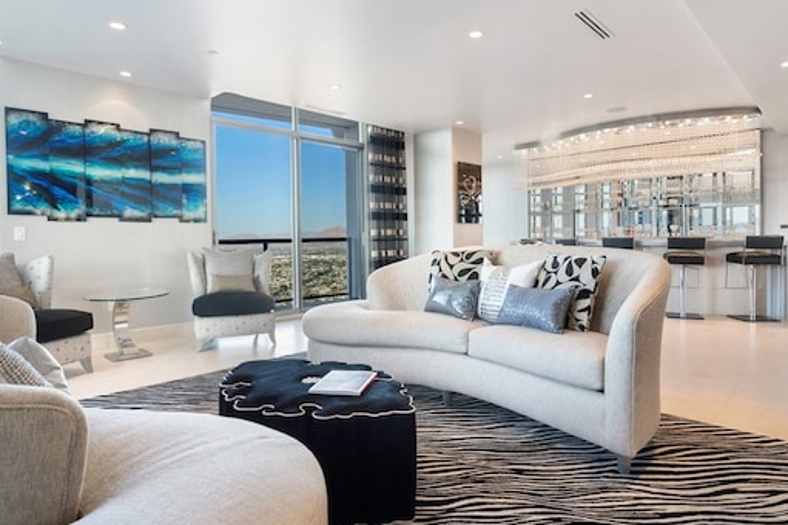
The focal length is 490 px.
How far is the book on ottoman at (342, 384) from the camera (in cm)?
206.2
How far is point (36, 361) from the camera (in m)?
1.425
